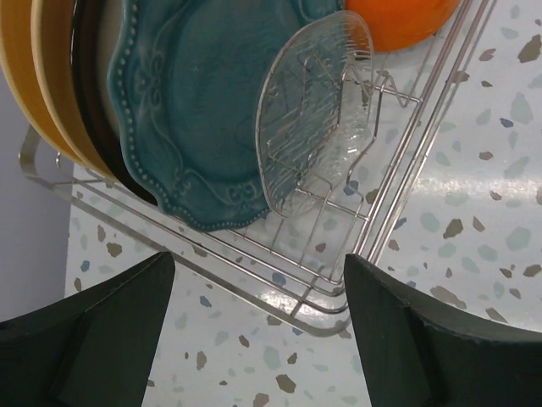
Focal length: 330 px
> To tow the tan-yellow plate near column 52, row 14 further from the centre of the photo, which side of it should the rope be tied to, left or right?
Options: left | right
left
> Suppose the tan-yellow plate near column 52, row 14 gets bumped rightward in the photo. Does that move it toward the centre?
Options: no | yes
yes
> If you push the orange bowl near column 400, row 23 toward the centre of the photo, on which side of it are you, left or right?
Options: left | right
right
